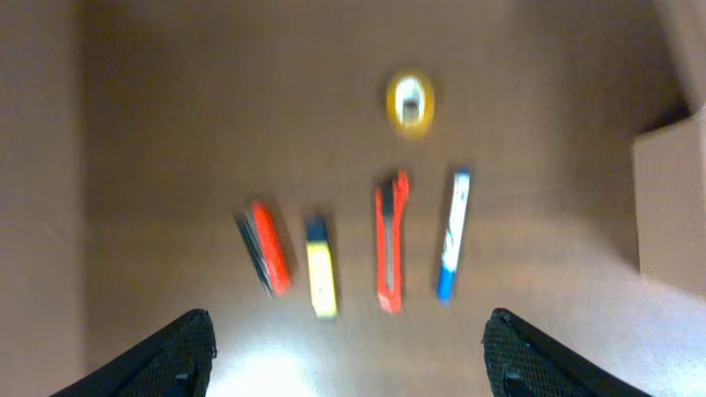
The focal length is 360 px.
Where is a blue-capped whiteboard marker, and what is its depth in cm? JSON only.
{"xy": [461, 176], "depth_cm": 37.7}
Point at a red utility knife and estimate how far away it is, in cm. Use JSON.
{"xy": [393, 191], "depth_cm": 39.8}
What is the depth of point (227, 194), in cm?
46.5
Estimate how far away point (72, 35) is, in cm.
53.7
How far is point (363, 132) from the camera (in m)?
0.418
